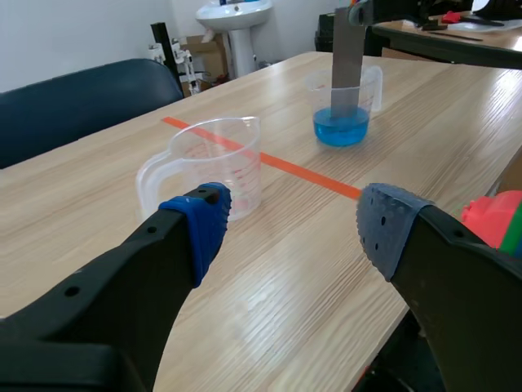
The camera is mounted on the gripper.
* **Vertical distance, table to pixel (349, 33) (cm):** 14.2
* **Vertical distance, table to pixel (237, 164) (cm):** 7.4
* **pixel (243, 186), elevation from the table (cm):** 4.4
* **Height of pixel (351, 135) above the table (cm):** 1.7
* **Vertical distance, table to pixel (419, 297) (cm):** 12.9
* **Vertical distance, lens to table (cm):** 21.9
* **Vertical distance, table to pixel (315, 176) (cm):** 0.0
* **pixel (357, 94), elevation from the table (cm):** 7.5
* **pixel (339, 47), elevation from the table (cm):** 12.6
